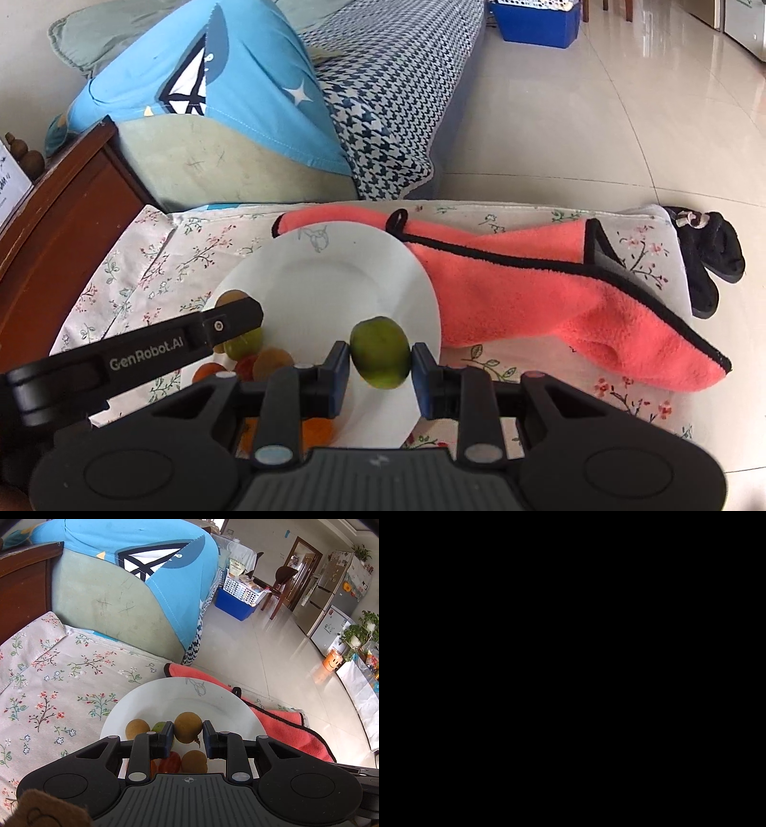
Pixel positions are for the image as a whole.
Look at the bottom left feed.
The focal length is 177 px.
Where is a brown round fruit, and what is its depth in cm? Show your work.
Pixel: (188, 727)
Edge pixels: (186, 744), (189, 712)
Size in pixels = sqrt((189 - 186)**2 + (744 - 712)**2) = 32 px
Actual size ~ 2.7 cm
Distance = focal length * actual size / size in pixels = 177 * 2.7 / 32 = 14.9 cm
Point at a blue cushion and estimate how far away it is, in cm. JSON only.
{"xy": [152, 559], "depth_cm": 21.3}
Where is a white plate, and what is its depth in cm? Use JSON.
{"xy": [213, 699], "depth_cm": 24.7}
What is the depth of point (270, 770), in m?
0.061
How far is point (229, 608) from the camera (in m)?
1.594
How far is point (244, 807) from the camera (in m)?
0.044
